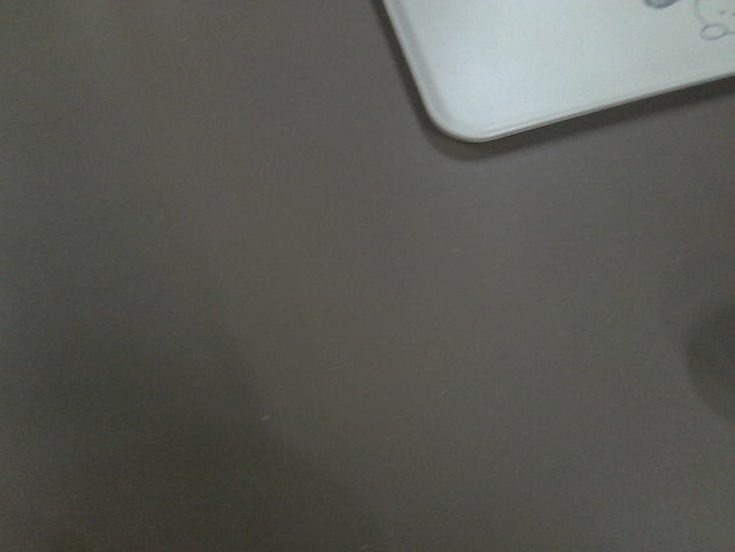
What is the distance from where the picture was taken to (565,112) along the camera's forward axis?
0.990 feet

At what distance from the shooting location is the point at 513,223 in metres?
0.280

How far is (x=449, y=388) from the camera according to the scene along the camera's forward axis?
0.836ft

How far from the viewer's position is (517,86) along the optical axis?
0.310 m

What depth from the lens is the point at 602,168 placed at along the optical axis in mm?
292

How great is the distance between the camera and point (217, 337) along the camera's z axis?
260 millimetres
